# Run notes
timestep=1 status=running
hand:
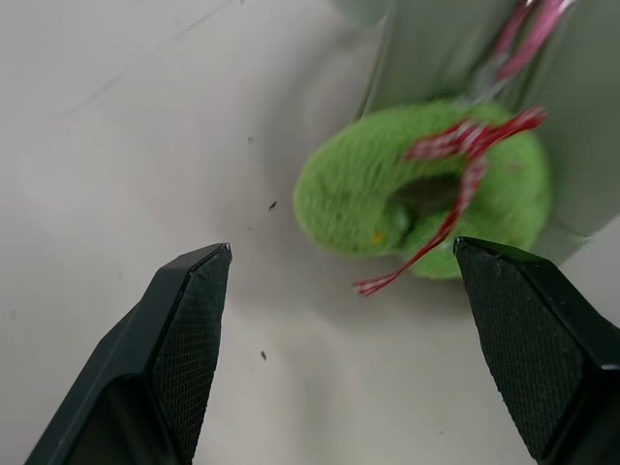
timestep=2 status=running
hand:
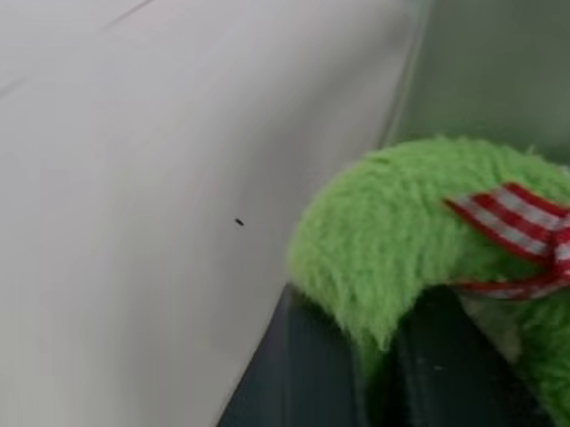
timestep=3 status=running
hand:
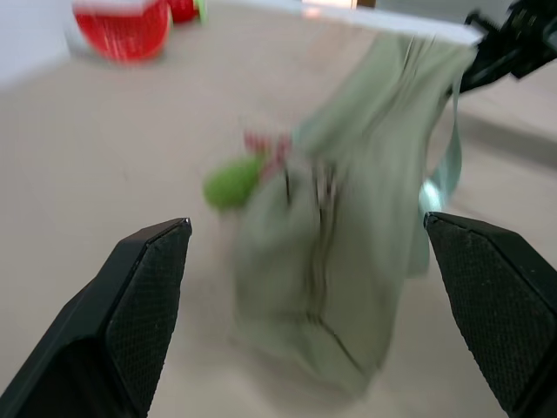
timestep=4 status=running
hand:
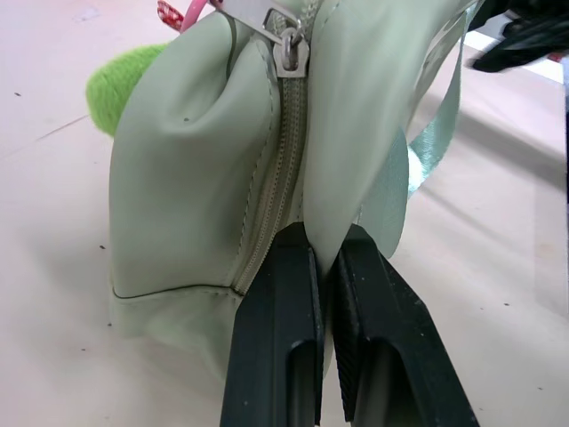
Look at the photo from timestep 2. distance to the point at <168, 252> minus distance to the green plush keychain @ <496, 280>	121 millimeters.
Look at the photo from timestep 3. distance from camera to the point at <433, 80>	233 millimeters.
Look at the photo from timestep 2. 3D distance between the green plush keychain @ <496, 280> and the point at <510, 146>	20 millimeters.
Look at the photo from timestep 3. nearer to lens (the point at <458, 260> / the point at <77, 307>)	The point at <77, 307>.
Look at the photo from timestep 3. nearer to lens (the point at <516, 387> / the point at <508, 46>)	The point at <516, 387>.
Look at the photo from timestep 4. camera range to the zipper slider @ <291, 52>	83 millimeters.
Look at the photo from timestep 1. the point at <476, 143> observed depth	109 millimeters.
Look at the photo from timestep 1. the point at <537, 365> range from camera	67 millimeters.
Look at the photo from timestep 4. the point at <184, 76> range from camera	86 millimeters.
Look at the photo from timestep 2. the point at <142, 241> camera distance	203 millimeters.
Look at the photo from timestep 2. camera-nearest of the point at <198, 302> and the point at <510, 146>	The point at <510, 146>.
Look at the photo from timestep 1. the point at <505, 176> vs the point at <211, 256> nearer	The point at <211, 256>.
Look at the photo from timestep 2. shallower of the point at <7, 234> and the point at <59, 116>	The point at <7, 234>.
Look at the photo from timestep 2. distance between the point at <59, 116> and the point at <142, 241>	67 millimeters.
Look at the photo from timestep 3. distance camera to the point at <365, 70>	241 millimeters.
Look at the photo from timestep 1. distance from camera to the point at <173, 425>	63 millimeters.
